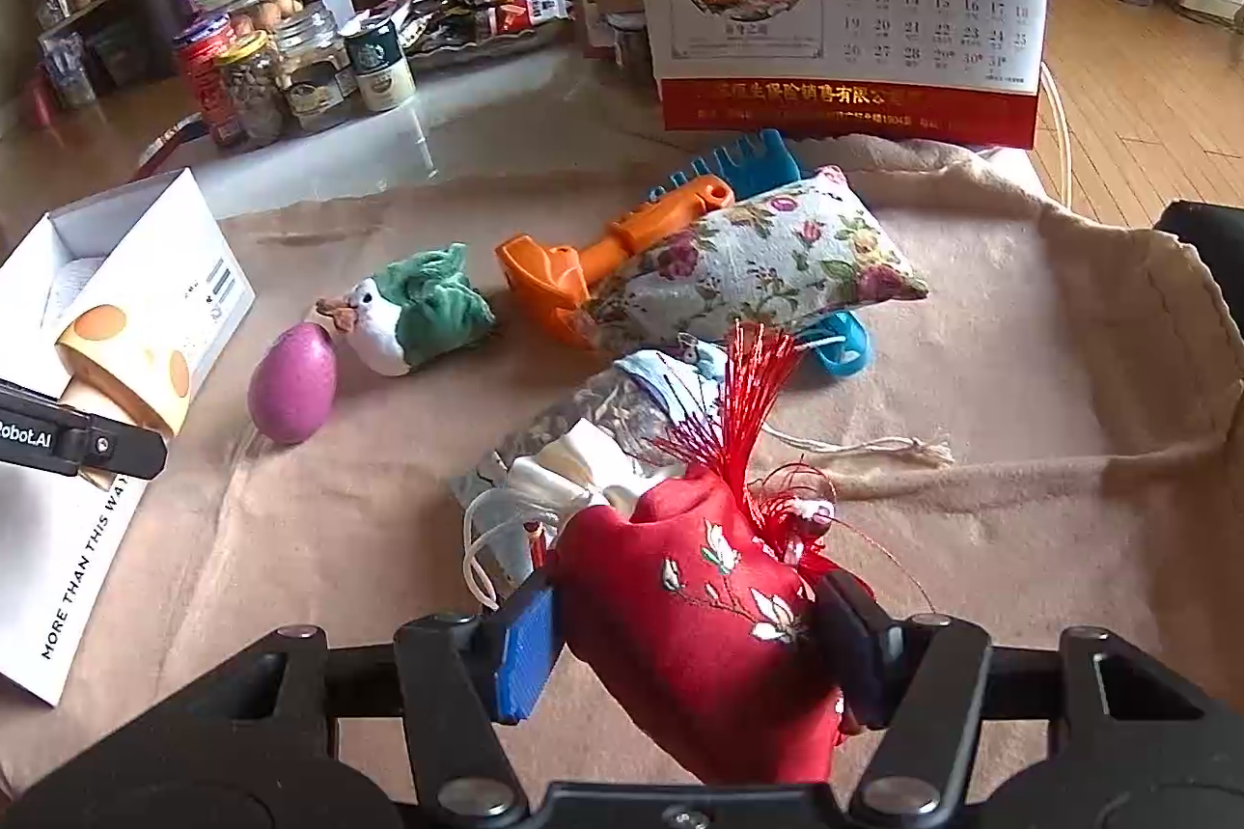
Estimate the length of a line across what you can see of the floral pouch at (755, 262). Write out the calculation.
Physical span ≈ 14.4 cm
Edges: (584, 306), (882, 230)
Span in pixels = sqrt((882 - 584)^2 + (306 - 230)^2) = 308 px
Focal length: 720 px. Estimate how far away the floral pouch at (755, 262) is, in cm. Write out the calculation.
Distance from the camera = focal length * physical span / span in pixels = 720 * 14.4 / 308 = 33.7 cm
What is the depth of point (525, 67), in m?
0.619
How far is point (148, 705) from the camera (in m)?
0.250
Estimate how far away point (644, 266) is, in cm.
31.7
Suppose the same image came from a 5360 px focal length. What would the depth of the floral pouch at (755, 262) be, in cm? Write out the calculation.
Distance from the camera = focal length * physical span / span in pixels = 5360 * 14.4 / 308 = 250.6 cm
